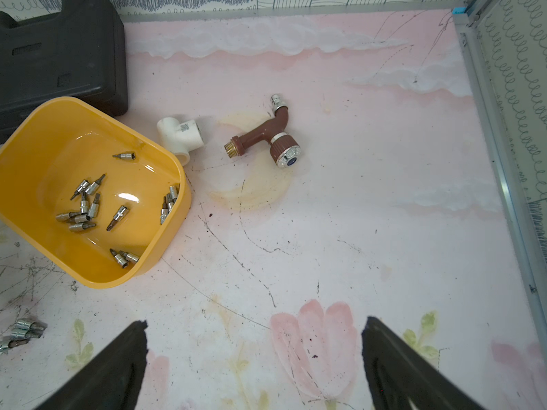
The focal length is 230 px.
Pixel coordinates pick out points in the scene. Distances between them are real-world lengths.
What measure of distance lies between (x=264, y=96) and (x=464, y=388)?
42.6cm

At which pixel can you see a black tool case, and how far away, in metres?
[33, 64], 0.291 metres

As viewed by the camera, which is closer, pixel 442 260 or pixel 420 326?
pixel 420 326

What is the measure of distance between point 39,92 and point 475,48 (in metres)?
0.693

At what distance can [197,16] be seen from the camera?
40.8cm

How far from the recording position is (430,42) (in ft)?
1.306

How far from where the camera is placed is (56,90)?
0.283 metres

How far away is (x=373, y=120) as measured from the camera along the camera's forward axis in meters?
0.359

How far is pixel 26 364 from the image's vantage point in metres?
0.261

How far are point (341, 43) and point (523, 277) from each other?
0.394 meters

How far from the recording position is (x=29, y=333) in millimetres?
262

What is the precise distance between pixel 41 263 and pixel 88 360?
14.1 cm

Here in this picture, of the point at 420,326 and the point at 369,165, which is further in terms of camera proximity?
the point at 369,165

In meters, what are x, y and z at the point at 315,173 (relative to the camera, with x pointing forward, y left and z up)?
(0.336, -0.059, 0.042)

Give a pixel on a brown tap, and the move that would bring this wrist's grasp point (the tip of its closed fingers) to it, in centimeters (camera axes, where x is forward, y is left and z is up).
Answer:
[267,137], offset (22.9, 0.1, 13.8)

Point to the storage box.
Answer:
[33,142]

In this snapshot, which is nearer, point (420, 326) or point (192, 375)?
point (192, 375)

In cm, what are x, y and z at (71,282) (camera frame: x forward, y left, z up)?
(28.6, 27.3, -9.8)

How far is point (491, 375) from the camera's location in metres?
0.285

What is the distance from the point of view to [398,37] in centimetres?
39.9

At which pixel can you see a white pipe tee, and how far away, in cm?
[180,137], 30.4 cm
